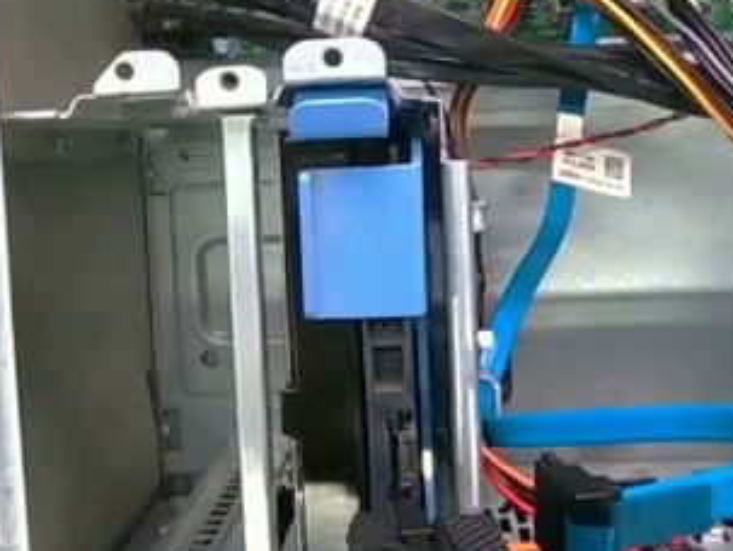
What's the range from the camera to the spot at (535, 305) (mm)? 326 mm
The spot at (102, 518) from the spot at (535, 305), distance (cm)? 15 cm
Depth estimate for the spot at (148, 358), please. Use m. 0.32 m
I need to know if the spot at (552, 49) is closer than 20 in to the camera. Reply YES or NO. YES
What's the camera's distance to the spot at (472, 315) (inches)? 7 in
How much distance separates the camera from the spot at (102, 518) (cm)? 26 cm
